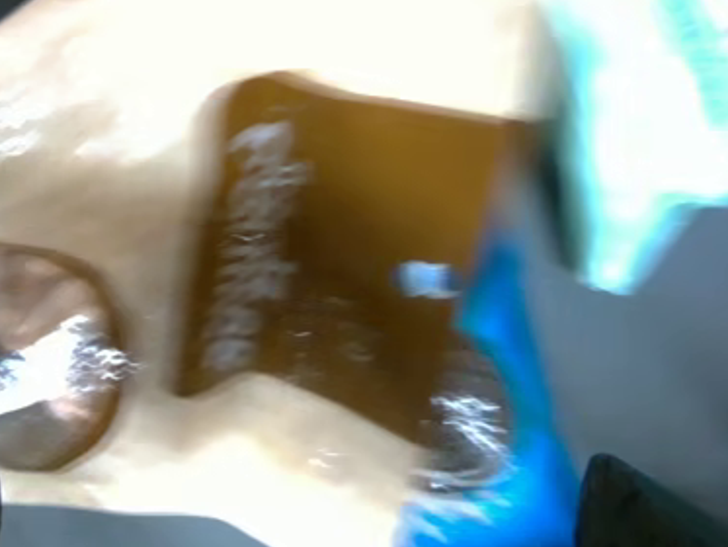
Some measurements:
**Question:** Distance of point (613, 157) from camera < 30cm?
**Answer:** yep

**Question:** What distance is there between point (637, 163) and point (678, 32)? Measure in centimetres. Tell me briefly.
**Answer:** The distance separating point (637, 163) and point (678, 32) is roughly 3.1cm.

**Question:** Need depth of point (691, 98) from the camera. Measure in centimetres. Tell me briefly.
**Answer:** The camera sees point (691, 98) at a depth of 16.0cm.

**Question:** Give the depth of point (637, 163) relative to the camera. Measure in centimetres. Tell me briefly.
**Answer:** The depth of point (637, 163) is 16.0cm.

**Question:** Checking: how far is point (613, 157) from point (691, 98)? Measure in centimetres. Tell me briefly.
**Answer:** Between point (613, 157) and point (691, 98), the distance is 2.3cm.

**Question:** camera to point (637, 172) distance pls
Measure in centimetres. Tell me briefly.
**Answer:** Point (637, 172) sits 16.0cm from the camera.

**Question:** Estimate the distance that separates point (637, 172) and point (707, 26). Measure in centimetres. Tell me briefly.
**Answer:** The direct distance between point (637, 172) and point (707, 26) works out to 3.7cm.

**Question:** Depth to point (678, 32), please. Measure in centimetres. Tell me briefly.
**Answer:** In camera coordinates, point (678, 32) has a depth of 15.6cm.

